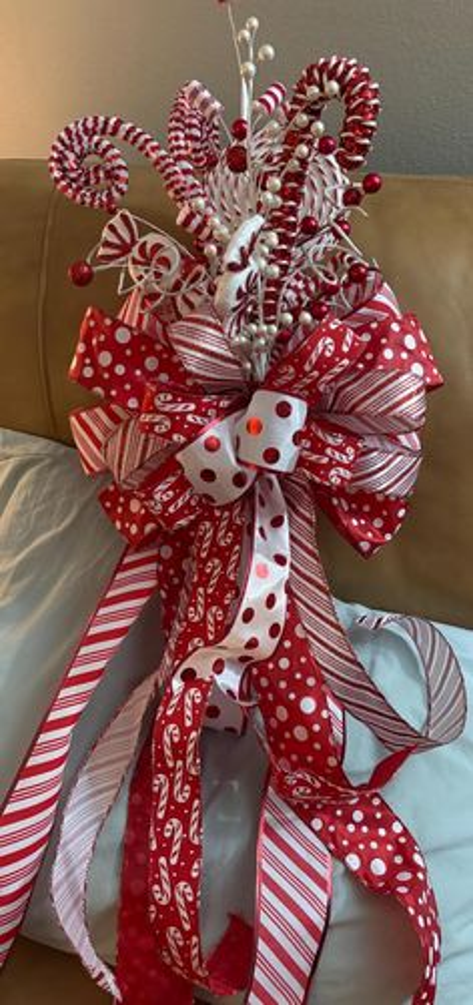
the camera and the candy cane at (111,163) more than 3 metres apart? Return JSON.
Answer: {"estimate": false}
Quick sanity check: the bow center knot at (271,432) more than 2 metres out from the camera? Return JSON.
Answer: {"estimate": false}
How far into the scene is the ribbon tail at (89,827), counting from the camera? In m, please. Return JSON.
Answer: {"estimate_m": 1.37}
